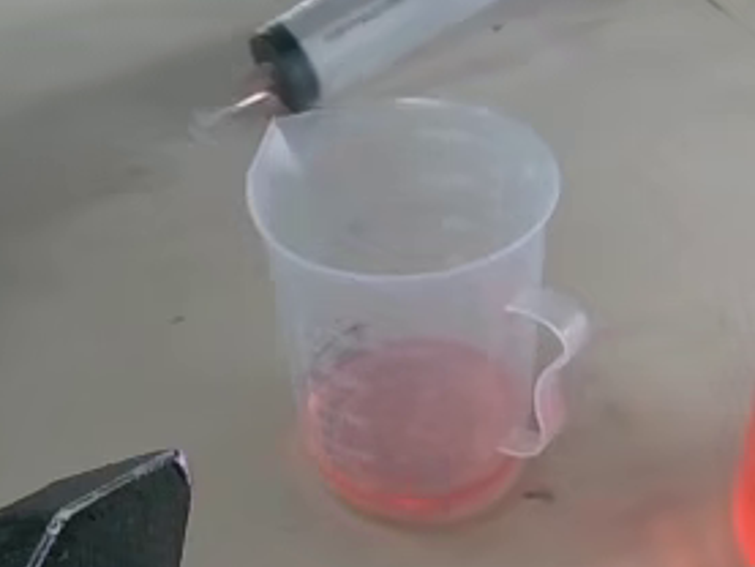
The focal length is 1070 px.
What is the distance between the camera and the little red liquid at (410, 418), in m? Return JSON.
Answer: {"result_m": 0.26}
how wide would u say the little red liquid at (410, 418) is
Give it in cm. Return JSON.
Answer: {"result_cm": 6}
